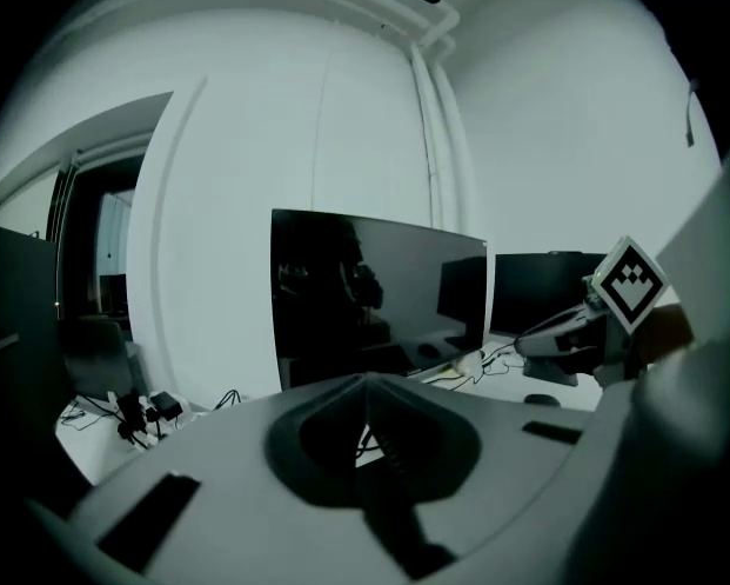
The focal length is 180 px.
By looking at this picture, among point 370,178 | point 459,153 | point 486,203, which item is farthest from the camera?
point 486,203

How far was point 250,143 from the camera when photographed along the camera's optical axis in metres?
0.39

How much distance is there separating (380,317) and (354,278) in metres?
0.10

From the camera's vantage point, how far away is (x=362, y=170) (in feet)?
1.88

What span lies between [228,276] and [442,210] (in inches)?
30.90

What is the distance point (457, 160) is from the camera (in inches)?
29.31

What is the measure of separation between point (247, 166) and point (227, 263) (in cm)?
29.5

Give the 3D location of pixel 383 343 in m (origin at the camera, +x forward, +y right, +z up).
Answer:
(0.382, 0.042, -0.112)

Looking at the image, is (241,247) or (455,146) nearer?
(241,247)

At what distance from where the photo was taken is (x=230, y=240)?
40.5 centimetres

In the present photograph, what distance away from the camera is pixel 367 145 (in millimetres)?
572

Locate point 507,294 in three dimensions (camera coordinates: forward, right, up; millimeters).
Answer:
(589, 559, -12)

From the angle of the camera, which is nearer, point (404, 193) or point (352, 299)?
point (352, 299)

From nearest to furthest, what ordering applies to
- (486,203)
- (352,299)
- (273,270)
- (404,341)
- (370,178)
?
1. (273,270)
2. (352,299)
3. (404,341)
4. (370,178)
5. (486,203)

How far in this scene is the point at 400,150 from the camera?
64.6 centimetres

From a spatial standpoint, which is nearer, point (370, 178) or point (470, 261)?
point (470, 261)

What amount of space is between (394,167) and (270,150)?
0.47 metres

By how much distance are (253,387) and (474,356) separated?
28.71 inches

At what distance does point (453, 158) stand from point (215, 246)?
44.40 inches

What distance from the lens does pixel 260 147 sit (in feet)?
1.33

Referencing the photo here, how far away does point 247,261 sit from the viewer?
0.43m

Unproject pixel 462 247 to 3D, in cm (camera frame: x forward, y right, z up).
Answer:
(48.5, 29.3, 13.4)

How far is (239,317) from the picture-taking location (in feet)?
1.40
